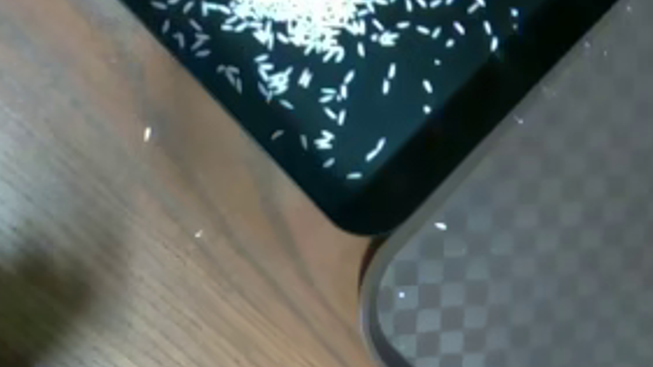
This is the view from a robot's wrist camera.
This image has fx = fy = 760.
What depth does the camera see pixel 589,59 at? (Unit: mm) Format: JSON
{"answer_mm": 396}
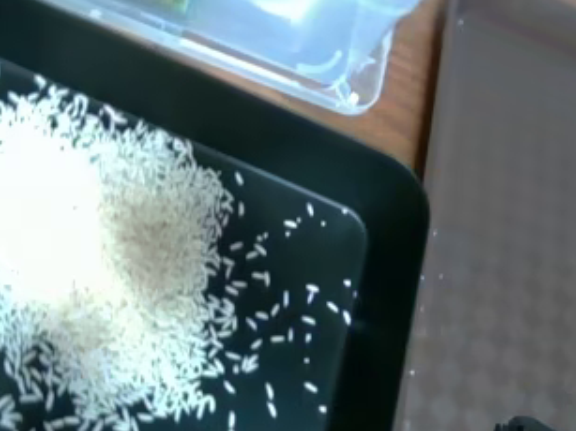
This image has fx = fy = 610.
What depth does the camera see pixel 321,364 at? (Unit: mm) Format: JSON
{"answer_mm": 273}
